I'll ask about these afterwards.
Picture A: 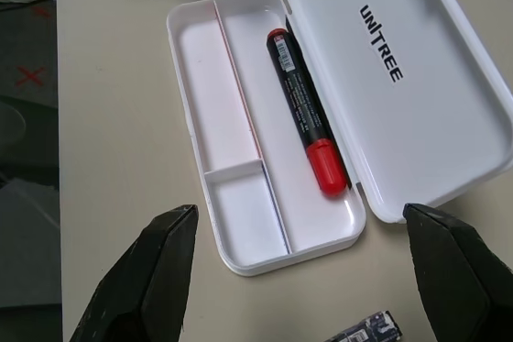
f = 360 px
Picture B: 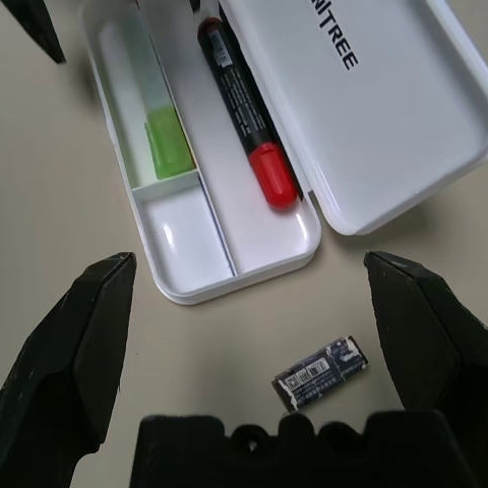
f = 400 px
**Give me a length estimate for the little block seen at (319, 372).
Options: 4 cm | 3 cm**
4 cm

